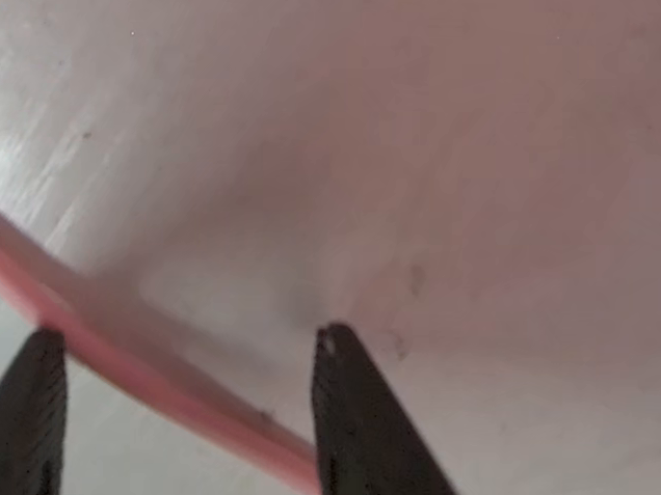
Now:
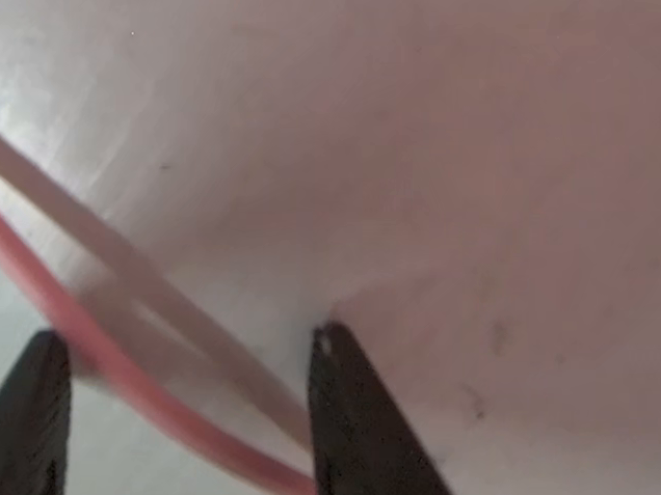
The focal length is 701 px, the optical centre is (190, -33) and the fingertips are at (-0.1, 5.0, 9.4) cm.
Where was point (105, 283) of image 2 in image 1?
[36, 253]
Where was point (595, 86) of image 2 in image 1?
[497, 35]
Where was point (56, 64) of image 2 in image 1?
out of view
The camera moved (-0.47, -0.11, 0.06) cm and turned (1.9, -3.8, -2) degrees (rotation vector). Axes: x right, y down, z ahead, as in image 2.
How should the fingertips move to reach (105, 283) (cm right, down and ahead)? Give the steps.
In image 1: (36, 253)
Lens distortion: small
Corrected for the turn = (36, 253) rotated by (-1.9, 3.8, 2) degrees = (72, 272)
Parallax in x = 72 − 105 = -33 px
Pixels from centre = 72 − 190 = -118 px
Depth = (focal length × move right − pixels from centre × move ahead) ÷ parallax = (701 × (-0.47) − (-118) × 0.06) ÷ (-33) = (-329.47 − (-7.08)) ÷ (-33) = -322.39 ÷ (-33) = 9.8 cm
Right of the camera ≈ -1.2 cm
Down from the camera ≈ 4.1 cm
From the fingertips = (right, down, depth) − fingertips = (-1.2, 4.1, 9.8) − (-0.1, 5.0, 9.4) = (-1.1, -0.9, 0.4) cm
Between the fingers? maybe
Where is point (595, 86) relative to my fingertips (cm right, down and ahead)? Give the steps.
In image 1: (497, 35)
Lens distortion: small
Corrected for the turn = (497, 35) rotated by (-1.9, 3.8, 2) degrees = (552, 73)
Parallax in x = 552 − 595 = -43 px
Pixels from centre = 552 − 190 = 362 px
Depth = (focal length × move right − pixels from centre × move ahead) ÷ parallax = (701 × (-0.47) − 362 × 0.06) ÷ (-43) = (-329.47 − 21.72) ÷ (-43) = -351.19 ÷ (-43) = 8.2 cm
Right of the camera = (x − centre x) × depth ÷ focal length = (595 − 190) × 8.2 ÷ 701 = 4.7 cm
Down from the camera = (y − centre y) × depth ÷ focal length = (86 − (-33)) × 8.2 ÷ 701 = 1.4 cm
From the fingertips = (right, down, depth) − fingertips = (4.7, 1.4, 8.2) − (-0.1, 5.0, 9.4) = (4.8, -3.6, -1.2) cm
Between the fingers? no
